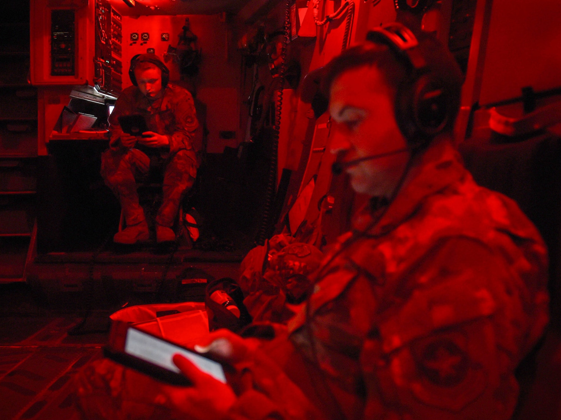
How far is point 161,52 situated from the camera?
16.2 feet

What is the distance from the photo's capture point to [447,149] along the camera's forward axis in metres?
0.74

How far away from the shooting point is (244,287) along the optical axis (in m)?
1.94

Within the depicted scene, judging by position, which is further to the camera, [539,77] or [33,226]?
[33,226]

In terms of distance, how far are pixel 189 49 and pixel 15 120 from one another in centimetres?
213

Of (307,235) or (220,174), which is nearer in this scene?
(307,235)

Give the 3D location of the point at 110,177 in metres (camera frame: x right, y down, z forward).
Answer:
(-1.39, -0.26, 3.13)

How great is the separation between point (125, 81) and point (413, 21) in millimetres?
4769

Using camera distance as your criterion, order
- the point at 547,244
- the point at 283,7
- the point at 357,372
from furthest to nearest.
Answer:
the point at 283,7
the point at 547,244
the point at 357,372

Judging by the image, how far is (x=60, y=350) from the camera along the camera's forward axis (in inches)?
93.0

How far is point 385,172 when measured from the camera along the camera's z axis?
0.75m

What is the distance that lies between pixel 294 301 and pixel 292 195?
130 cm

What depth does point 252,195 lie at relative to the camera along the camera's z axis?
12.2 ft

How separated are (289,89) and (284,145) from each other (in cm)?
56

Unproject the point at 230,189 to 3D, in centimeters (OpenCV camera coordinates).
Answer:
(-49, -20, 373)

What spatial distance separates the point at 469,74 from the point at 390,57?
0.64 m

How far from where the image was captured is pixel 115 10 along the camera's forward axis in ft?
13.2

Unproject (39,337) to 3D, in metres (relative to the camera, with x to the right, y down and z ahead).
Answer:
(-1.61, 0.85, 2.56)

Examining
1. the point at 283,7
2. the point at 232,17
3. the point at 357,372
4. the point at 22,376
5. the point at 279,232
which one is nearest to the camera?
the point at 357,372

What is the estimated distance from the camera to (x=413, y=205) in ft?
2.23

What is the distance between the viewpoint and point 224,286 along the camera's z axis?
199 centimetres

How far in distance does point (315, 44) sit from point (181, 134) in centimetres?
139

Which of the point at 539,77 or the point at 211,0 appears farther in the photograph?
the point at 211,0
